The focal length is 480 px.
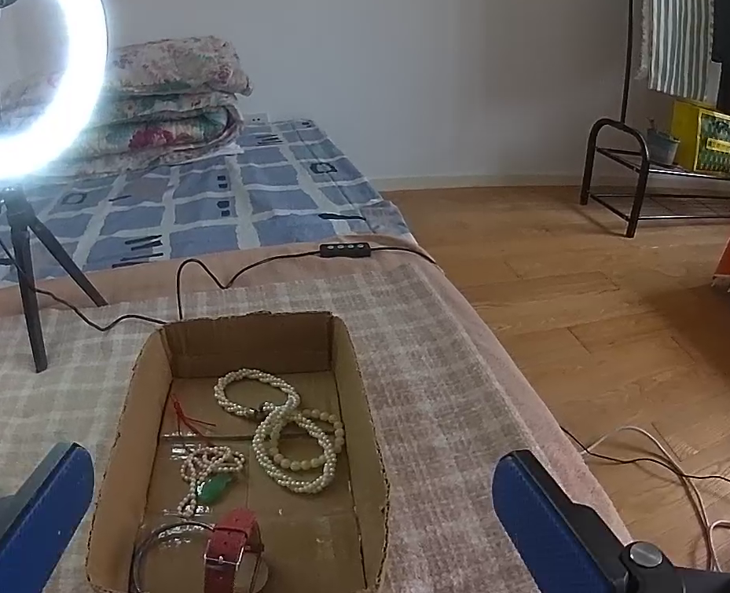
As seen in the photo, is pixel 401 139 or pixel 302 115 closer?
pixel 302 115

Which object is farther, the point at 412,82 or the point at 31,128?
the point at 412,82

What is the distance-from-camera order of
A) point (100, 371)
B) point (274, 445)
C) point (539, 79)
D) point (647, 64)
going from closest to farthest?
point (274, 445) < point (100, 371) < point (647, 64) < point (539, 79)

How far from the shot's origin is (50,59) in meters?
1.243

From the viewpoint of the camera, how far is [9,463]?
322mm

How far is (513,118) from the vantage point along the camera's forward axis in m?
1.842

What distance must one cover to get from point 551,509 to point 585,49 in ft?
7.186

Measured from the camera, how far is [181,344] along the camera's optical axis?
1.372 feet

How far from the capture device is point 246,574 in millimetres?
261

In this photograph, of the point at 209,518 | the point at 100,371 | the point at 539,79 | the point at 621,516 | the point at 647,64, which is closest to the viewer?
the point at 209,518

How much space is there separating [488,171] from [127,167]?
1.413m

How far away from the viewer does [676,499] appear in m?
0.675

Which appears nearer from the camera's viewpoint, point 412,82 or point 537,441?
point 537,441

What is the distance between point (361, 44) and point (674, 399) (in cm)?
146.2

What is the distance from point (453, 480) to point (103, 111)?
1.143 metres

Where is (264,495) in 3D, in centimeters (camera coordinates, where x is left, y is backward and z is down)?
(7.1, -33.1, 14.7)

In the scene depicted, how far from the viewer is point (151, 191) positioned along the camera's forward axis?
972 millimetres

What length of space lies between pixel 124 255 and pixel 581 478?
27.56 inches

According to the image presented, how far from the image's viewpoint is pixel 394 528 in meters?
0.316

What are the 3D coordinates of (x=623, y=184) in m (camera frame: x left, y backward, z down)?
(-1.238, -2.017, -0.522)

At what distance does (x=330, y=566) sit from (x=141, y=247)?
2.043 ft

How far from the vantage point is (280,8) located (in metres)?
1.426

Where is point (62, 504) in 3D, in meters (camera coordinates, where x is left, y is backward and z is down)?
(0.065, -0.085, 0.047)
